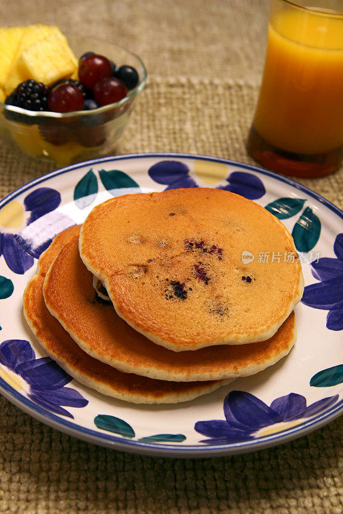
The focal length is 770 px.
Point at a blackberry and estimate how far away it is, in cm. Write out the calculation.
Position in the image: (29, 96)
Endpoints: (6, 98), (47, 95)
Span in pixels = √((47 - 6)² + (98 - 95)²) = 41 px
Physical span ≈ 2.9 cm
Depth = focal length × physical span / span in pixels = 770 × 2.9 / 41 = 54.5 cm
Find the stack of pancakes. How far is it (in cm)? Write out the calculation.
Position in the image: (166, 294)
Endpoints: (26, 317), (302, 275)
Span in pixels = √((302 - 26)² + (317 - 275)²) = 279 px
Physical span ≈ 15.6 cm
Depth = focal length × physical span / span in pixels = 770 × 15.6 / 279 = 43.1 cm
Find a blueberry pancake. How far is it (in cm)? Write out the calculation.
Position in the image: (138, 347)
Endpoints: (45, 297), (259, 371)
Span in pixels = √((259 - 45)² + (371 - 297)²) = 226 px
Physical span ≈ 12.3 cm
Depth = focal length × physical span / span in pixels = 770 × 12.3 / 226 = 41.9 cm
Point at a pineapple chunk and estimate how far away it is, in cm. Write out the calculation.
Position in the image: (24, 46)
Endpoints: (4, 84), (61, 32)
Span in pixels = √((61 - 4)² + (84 - 32)²) = 77 px
Physical span ≈ 5.6 cm
Depth = focal length × physical span / span in pixels = 770 × 5.6 / 77 = 56.0 cm
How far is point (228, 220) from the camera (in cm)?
46.4
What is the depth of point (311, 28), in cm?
53.5
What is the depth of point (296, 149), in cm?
58.3
